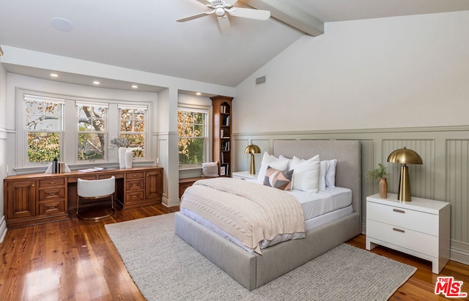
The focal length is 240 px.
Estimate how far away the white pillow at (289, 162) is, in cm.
440.2
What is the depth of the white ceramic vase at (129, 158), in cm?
503.9
